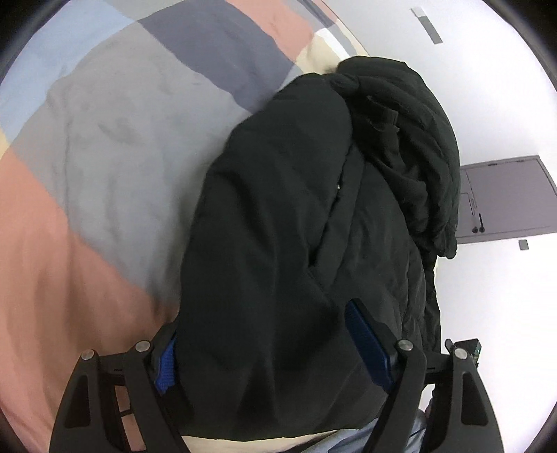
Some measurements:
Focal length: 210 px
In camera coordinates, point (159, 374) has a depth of 6.0 centimetres.
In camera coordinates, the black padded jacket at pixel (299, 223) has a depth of 12.1 centimetres.
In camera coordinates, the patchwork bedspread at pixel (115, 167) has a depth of 10.0 centimetres.
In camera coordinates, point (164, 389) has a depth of 5.9 centimetres.
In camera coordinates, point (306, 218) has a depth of 12.8 centimetres.
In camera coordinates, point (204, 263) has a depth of 9.6 centimetres.
